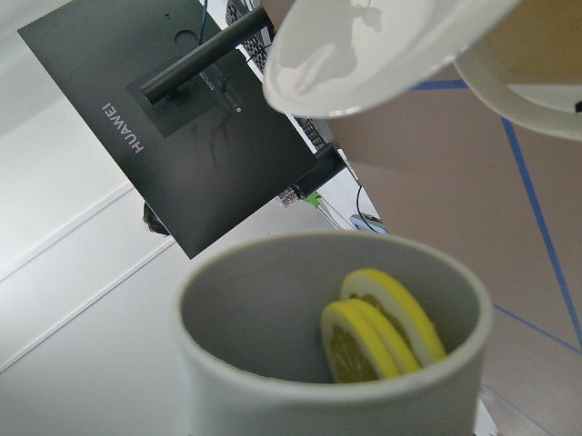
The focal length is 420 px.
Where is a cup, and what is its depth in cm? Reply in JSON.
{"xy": [247, 318], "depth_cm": 14.1}
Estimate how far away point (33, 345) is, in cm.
248.2
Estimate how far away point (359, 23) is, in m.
0.112
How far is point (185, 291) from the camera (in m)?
0.118
